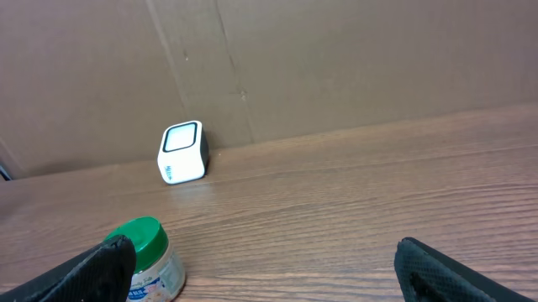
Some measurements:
Counting only the direction the gripper points, the green cap is ahead of the jaw tips by 15.8 cm.
The sideways correction needed to align the end effector with the green cap is 13.4 cm to the left.
